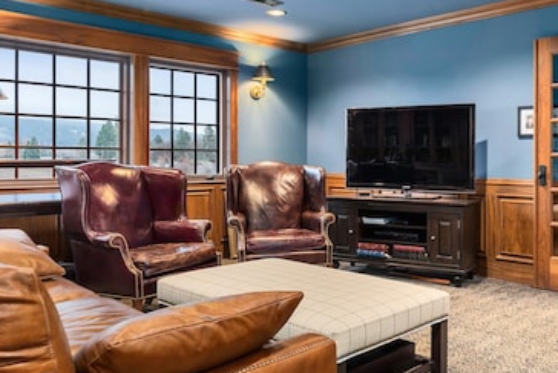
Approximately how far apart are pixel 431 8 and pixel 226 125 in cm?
247

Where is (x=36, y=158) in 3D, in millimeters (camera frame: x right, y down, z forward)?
(-2014, -247, 4896)

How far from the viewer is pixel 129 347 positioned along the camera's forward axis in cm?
116

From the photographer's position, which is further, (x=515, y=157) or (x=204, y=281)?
(x=515, y=157)

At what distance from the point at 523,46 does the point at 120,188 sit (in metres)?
3.43

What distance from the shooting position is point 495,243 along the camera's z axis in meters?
4.58

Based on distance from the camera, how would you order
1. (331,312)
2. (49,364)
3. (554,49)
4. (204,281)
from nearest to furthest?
(49,364) → (331,312) → (204,281) → (554,49)

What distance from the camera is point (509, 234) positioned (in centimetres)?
446

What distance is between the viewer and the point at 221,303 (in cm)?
135

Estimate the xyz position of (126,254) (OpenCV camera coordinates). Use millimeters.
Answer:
(-939, 417, 3614)

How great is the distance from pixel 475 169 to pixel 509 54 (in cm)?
107

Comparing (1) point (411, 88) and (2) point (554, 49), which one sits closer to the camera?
(2) point (554, 49)

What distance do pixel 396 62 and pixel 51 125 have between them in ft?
10.7

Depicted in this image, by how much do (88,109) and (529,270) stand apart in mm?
4127

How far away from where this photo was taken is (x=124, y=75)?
5282 mm

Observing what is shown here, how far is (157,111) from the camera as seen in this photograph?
5.54 meters

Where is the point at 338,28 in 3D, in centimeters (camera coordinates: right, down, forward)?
(62, -166, 554)

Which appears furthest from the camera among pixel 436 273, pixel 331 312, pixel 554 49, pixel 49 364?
pixel 436 273

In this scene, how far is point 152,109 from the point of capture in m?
5.51

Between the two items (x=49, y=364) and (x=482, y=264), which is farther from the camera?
(x=482, y=264)

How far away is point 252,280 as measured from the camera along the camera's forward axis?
2.79 m

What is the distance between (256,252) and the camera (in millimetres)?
4267

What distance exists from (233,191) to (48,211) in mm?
1369
